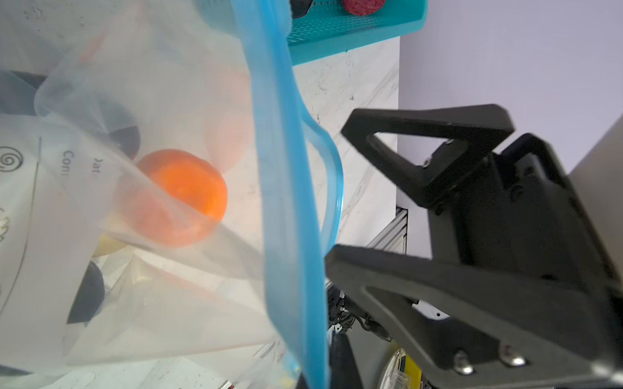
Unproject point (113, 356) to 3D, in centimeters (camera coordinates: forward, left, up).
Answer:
(26.8, 17.5, -13.5)

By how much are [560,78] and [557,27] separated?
0.271ft

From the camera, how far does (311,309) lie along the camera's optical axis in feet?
0.259

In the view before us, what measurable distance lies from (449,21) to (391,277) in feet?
2.171

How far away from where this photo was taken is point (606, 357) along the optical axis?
0.237ft

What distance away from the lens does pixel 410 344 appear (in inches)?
4.37

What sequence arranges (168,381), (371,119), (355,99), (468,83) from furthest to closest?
(468,83) > (355,99) > (168,381) > (371,119)

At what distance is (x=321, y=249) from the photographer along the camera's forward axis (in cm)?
8.6

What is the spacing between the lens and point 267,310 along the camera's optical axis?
0.100m

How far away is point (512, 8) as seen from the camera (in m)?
0.503

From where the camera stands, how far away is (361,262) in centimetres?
9.1

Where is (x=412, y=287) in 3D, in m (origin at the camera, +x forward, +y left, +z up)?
(0.088, -0.032, -0.028)

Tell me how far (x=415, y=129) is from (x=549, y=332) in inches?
3.52

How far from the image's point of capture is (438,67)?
2.016ft

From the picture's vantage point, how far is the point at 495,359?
0.314 feet

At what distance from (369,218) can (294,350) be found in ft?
1.811

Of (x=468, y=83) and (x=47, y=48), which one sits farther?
(x=468, y=83)

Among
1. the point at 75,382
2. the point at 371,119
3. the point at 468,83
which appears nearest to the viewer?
the point at 371,119

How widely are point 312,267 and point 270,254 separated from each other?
21 mm

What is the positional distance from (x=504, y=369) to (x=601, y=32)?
634 millimetres

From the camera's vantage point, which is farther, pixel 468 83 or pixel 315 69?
pixel 468 83

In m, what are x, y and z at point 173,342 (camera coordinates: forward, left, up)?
(0.288, 0.133, -0.135)
